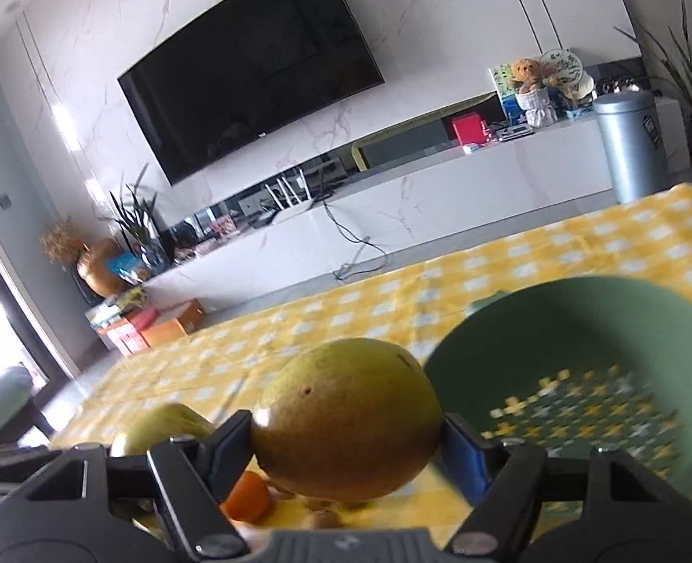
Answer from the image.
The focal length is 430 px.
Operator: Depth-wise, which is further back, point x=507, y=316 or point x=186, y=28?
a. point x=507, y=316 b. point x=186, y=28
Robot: b.
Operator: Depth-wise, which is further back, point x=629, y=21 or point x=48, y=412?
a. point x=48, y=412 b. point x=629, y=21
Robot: a.
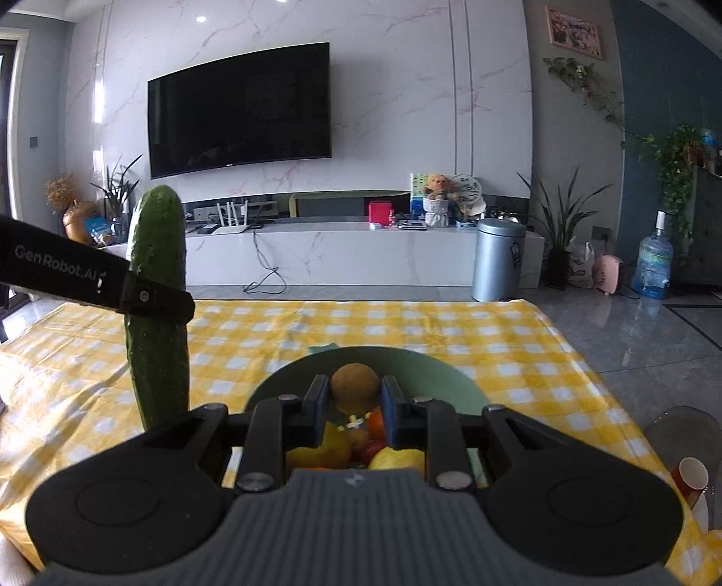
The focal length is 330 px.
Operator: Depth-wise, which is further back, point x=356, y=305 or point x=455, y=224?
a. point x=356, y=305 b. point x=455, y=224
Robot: b.
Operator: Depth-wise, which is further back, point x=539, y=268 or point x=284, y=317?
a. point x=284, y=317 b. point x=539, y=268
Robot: b.
